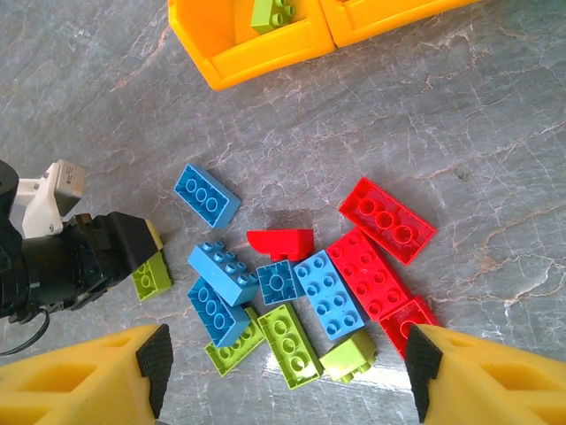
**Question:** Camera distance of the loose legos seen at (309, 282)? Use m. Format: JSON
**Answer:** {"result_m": 0.27}

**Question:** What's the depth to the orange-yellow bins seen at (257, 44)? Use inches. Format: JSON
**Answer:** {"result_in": 11}

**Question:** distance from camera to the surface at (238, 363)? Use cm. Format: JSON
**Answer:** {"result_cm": 31}

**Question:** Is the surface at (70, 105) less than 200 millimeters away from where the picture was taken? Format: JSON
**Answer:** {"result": false}

